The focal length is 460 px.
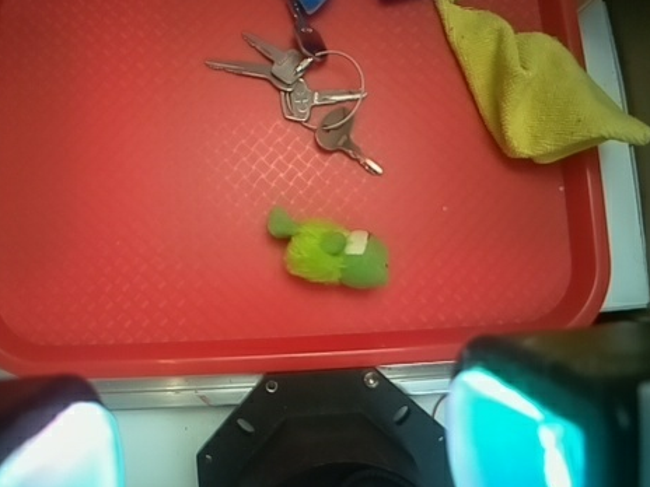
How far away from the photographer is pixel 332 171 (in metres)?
0.30

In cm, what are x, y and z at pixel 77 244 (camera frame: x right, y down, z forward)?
(-15.7, 0.0, 28.1)

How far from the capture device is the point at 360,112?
0.995ft

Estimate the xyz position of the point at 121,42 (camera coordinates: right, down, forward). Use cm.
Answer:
(-13.5, -13.4, 29.2)

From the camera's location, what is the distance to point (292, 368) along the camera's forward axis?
0.28 meters

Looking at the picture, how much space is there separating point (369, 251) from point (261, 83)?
0.444 ft

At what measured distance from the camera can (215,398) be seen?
0.923ft

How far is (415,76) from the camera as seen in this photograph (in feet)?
1.01

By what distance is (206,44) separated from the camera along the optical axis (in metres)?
0.30

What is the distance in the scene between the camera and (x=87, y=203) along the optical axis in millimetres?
283

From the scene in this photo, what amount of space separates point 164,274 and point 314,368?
0.11m

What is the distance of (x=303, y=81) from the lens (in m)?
0.30

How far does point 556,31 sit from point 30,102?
1.164 ft

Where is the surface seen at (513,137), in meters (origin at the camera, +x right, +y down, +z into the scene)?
(0.117, -0.065, 0.291)

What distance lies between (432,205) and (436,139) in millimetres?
44

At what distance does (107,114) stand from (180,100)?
4.9 cm

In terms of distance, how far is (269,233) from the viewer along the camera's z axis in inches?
11.51

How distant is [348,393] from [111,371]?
14.3cm
